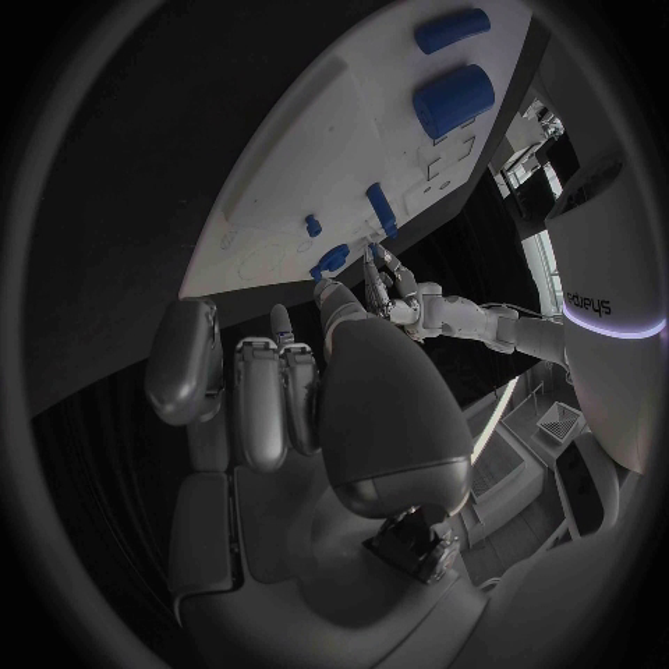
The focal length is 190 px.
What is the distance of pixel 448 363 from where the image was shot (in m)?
1.322

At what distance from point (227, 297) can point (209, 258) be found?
4.35 inches

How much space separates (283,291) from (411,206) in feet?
0.904

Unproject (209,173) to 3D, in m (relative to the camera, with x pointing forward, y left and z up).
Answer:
(0.085, 0.073, 0.078)

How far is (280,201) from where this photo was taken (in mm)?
118

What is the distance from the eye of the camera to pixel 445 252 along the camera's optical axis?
1.199 m

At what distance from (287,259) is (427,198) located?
262 millimetres

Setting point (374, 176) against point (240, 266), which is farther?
point (240, 266)

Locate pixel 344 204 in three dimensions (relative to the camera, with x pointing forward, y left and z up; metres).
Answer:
(0.169, -0.015, 0.102)

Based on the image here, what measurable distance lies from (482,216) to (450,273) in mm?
449

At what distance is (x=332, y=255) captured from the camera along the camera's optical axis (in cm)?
29.9

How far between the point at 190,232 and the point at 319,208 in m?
0.109

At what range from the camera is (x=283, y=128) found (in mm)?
73

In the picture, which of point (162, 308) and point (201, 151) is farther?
point (162, 308)

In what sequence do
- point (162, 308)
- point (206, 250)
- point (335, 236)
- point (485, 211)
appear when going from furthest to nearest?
point (485, 211), point (335, 236), point (162, 308), point (206, 250)

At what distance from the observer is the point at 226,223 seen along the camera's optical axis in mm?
122

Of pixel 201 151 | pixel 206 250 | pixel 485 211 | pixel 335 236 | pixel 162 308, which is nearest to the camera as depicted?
pixel 201 151

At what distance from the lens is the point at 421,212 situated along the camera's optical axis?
1.211 ft

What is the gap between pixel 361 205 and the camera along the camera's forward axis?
0.616 feet

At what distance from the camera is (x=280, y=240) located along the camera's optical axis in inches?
7.45

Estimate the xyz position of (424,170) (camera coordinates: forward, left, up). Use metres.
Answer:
(0.172, -0.110, 0.153)

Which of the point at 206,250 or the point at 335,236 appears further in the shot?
the point at 335,236

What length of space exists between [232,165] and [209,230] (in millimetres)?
45
